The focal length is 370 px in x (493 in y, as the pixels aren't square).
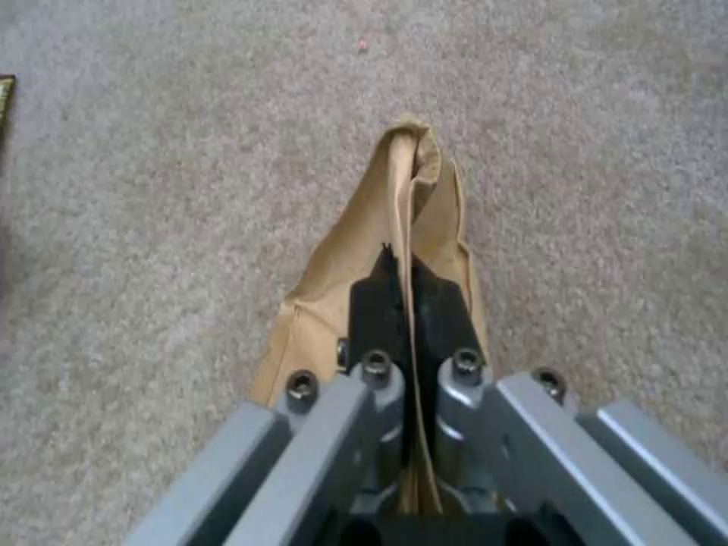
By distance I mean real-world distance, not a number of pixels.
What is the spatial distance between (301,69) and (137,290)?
0.148 m

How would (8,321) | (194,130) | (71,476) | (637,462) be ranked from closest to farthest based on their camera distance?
(637,462) < (71,476) < (8,321) < (194,130)

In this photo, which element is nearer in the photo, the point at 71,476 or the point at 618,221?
the point at 71,476

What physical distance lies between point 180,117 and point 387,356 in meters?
0.209

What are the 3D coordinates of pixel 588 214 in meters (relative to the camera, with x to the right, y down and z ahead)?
(0.110, -0.022, 0.181)

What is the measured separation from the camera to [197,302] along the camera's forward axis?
0.173m

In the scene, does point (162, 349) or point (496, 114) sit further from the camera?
point (496, 114)

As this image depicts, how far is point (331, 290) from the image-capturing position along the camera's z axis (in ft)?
0.542

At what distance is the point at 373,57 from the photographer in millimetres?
251

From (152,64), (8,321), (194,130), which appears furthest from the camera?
(152,64)

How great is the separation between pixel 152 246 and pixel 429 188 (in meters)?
0.145

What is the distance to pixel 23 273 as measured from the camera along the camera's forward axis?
7.41 inches

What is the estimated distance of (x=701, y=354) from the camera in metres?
0.146

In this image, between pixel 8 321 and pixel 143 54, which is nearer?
pixel 8 321

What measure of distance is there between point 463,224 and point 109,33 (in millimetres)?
302

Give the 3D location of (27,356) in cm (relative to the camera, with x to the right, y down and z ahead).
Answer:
(-15.3, 2.8, 16.6)

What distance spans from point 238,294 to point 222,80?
0.451ft

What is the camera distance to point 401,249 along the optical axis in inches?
5.00

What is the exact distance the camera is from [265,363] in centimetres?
15.7

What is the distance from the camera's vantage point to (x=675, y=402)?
5.44 inches

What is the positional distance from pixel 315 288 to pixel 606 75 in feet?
0.677

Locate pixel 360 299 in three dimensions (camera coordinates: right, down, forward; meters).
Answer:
(-0.001, 0.006, 0.115)

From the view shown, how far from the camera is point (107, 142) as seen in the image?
0.754ft
